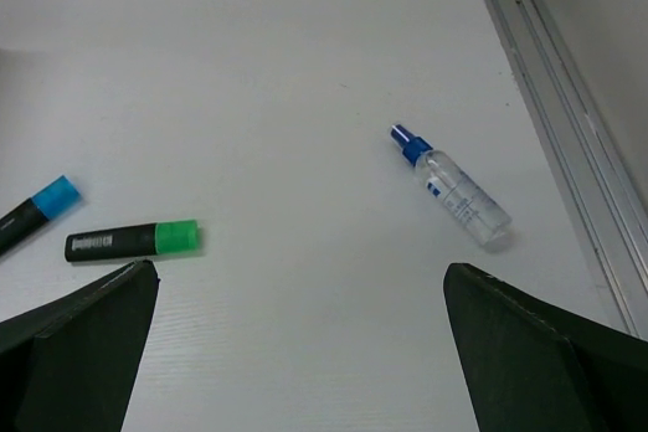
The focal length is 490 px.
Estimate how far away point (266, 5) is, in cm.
54.1
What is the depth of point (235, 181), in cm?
42.9
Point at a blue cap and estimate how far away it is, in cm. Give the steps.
Pixel: (60, 194)
Opposite edges: (39, 210), (72, 186)
Size in the image = √((72 - 39)² + (210 - 186)²) = 41 px
Physical size ≈ 3.2 cm
Depth = focal length × physical size / size in the image = 490 × 3.2 / 41 = 38.2 cm
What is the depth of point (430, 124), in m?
0.464
